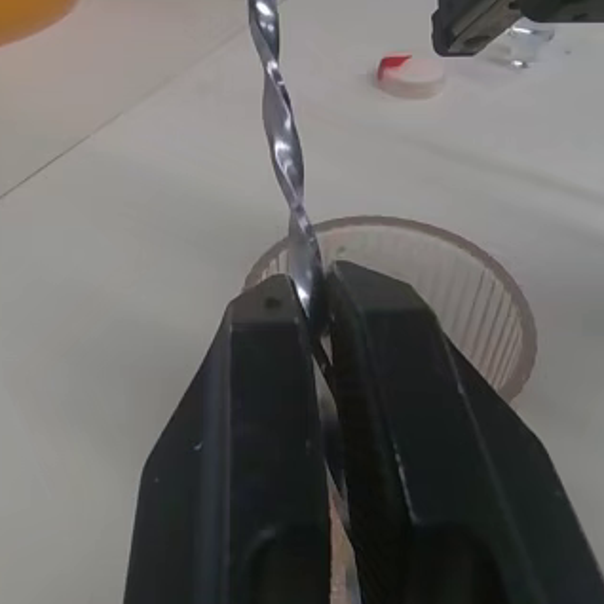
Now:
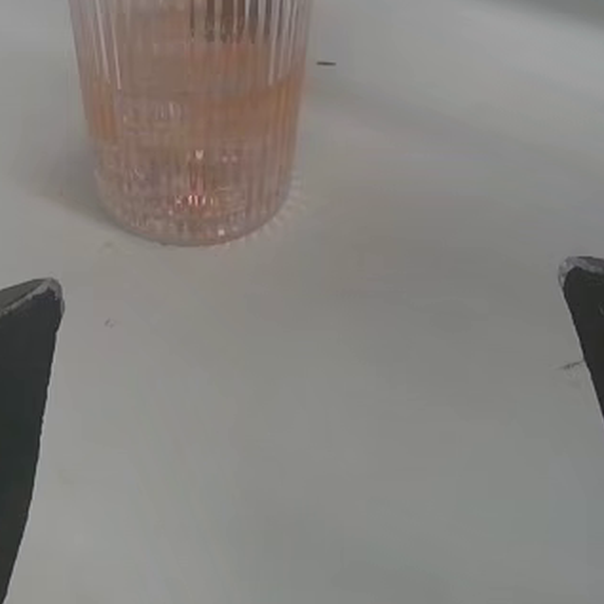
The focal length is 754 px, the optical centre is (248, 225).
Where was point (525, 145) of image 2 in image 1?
out of view
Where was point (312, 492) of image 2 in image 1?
out of view
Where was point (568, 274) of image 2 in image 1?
on the gripper
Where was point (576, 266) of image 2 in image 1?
on the gripper
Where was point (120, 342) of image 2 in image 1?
out of view
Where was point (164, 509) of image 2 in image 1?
out of view
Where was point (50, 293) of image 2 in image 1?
on the gripper
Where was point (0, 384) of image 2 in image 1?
on the gripper
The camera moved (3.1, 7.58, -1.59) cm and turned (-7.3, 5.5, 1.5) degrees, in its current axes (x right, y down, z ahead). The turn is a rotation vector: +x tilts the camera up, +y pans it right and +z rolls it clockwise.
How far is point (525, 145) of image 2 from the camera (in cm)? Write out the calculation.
Match in image 1: out of view, so can't triangulate
Estimated depth ≈ 27.5 cm
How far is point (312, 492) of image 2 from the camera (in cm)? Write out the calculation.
Match in image 1: out of view, so can't triangulate
Estimated depth ≈ 18.3 cm
